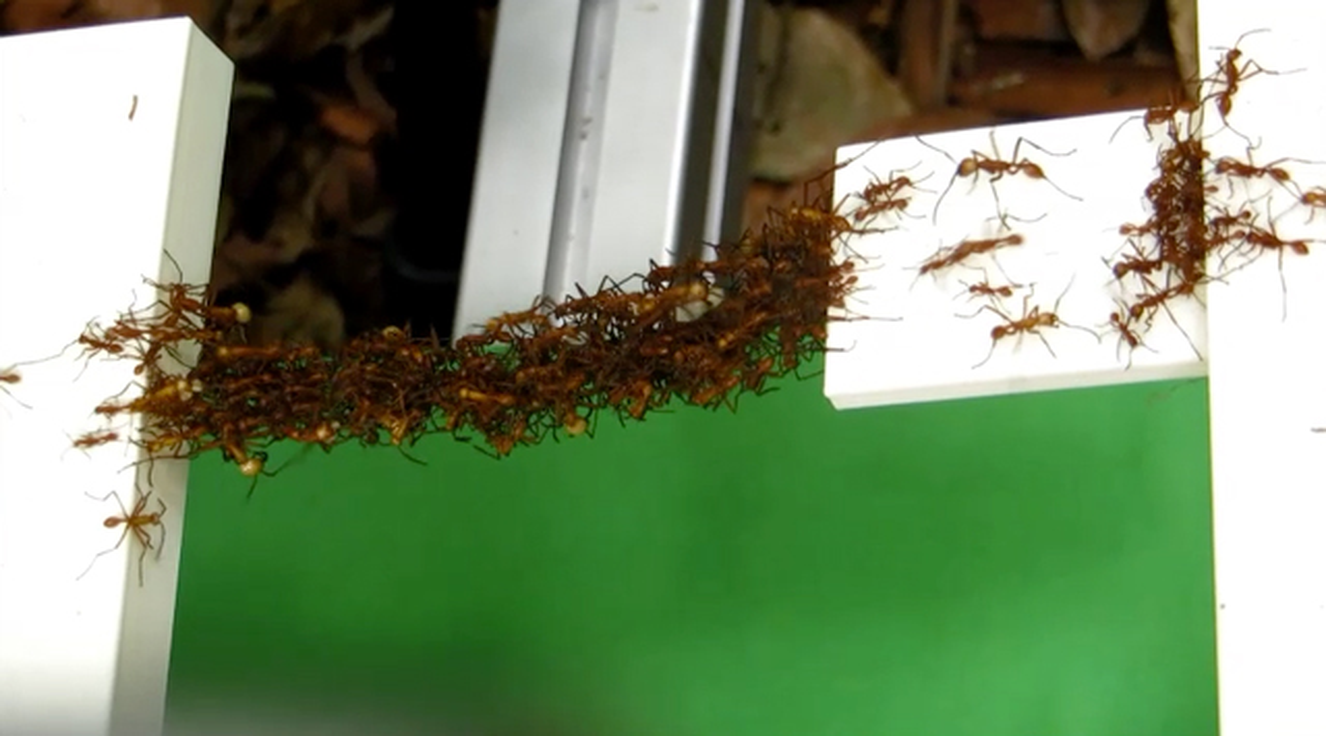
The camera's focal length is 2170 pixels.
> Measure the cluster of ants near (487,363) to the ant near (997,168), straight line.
~57 millimetres
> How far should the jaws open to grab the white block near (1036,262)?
~32 millimetres
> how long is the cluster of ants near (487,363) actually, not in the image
~85 millimetres
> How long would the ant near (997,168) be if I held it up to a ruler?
~15 millimetres
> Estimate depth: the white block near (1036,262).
~202 millimetres
